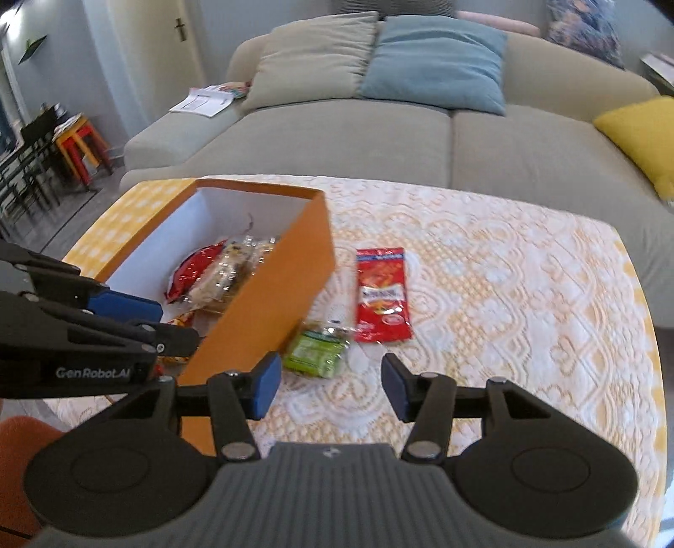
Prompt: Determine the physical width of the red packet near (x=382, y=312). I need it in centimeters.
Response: 5.8

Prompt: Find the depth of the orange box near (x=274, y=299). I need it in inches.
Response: 11.8

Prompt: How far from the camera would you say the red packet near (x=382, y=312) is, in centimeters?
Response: 35.3

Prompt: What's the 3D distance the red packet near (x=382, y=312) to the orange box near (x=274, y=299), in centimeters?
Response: 12.5

